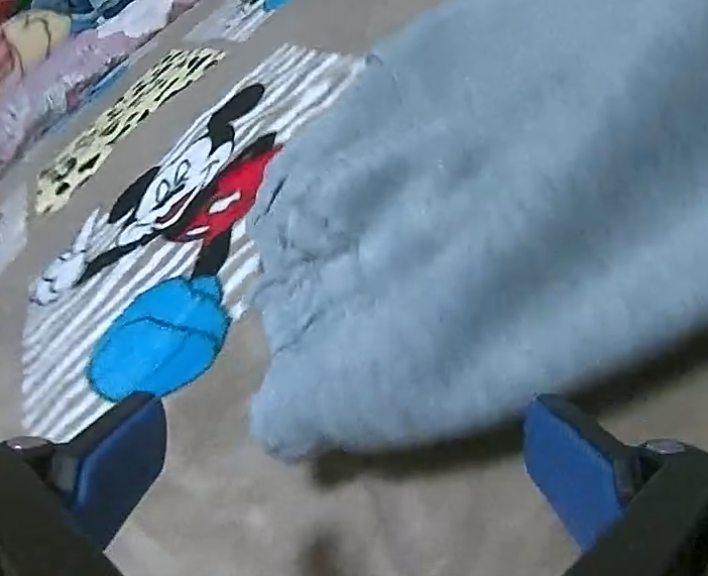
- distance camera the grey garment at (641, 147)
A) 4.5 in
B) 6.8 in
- B)
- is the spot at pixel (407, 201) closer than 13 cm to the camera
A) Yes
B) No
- B)
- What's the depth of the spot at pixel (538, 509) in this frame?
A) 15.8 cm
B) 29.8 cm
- A)
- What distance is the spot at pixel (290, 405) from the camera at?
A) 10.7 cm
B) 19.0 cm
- B)
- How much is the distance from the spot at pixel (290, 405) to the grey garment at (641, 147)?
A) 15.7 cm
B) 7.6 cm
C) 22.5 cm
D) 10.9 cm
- D)
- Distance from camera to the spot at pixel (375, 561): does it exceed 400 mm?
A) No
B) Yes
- A)
